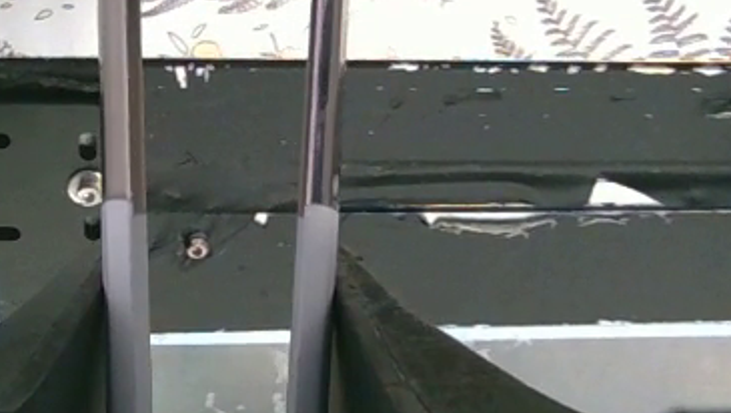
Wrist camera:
In this image, is the point at (105, 289) over 30cm away from the camera?
(A) Yes (B) No
B
Distance of the point at (563, 143) from the lens?
(A) 66.2cm (B) 34.0cm (C) 17.5cm (D) 128.7cm
B
How far is the point at (391, 401) from me, looking through this camera?
(A) 8.4cm (B) 4.8cm
A
The point at (105, 289) from the point at (391, 401), distance?
(A) 9.2cm (B) 17.1cm (C) 5.0cm (D) 2.7cm
C
How much farther off is the point at (639, 295) than the point at (369, 87)?
(A) 1.7cm (B) 7.6cm (C) 4.6cm (D) 2.8cm
B
Does the point at (389, 37) lie beyond 20cm of the camera?
(A) No (B) Yes
B
